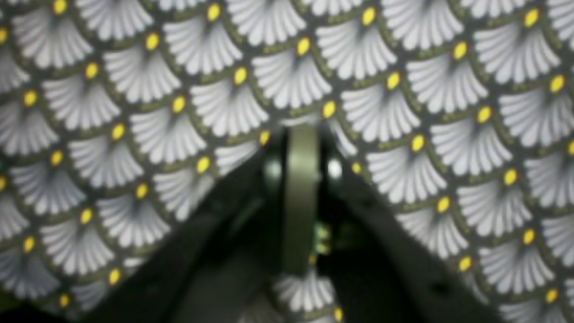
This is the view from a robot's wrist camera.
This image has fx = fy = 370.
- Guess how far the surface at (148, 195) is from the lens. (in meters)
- 0.157 meters
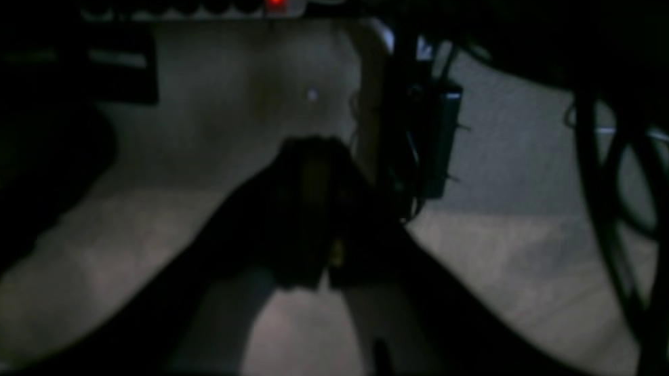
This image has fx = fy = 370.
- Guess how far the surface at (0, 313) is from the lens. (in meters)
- 0.883 meters
